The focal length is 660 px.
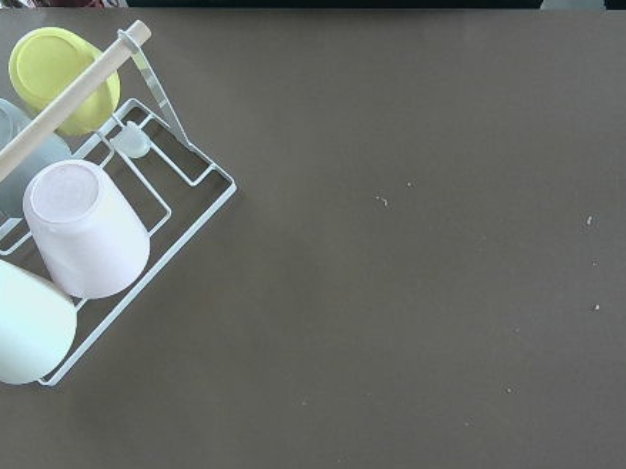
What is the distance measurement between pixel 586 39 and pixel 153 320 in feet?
1.492

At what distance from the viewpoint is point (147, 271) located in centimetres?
55.2

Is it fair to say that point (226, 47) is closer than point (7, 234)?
No

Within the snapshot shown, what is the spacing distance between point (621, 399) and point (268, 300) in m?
0.275

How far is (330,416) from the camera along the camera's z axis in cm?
51.8

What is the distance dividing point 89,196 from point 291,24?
0.303 m

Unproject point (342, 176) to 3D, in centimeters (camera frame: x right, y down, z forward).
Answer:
(2.6, -5.1, 57.5)

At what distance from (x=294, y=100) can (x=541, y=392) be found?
1.030 ft

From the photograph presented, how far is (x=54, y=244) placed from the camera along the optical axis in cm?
40.8

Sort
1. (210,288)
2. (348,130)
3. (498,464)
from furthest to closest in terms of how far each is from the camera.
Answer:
(348,130) > (210,288) > (498,464)

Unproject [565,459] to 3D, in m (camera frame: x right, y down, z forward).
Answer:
(0.183, 0.164, 0.508)

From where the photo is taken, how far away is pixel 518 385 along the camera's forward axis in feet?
1.718

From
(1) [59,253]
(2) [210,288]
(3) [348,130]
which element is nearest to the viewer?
(1) [59,253]

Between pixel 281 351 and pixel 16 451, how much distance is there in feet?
0.730

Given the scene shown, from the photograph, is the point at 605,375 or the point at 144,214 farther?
the point at 144,214

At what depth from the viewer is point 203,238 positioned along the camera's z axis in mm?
561

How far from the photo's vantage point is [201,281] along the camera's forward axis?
0.550 meters

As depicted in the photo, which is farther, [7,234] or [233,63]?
[233,63]

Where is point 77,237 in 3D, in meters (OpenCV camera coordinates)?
(-0.146, 0.002, 0.403)

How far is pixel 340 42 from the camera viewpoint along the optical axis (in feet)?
2.012

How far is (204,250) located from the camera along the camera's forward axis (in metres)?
0.558

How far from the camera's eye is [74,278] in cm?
43.8

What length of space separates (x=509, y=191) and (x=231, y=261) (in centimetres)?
24.0
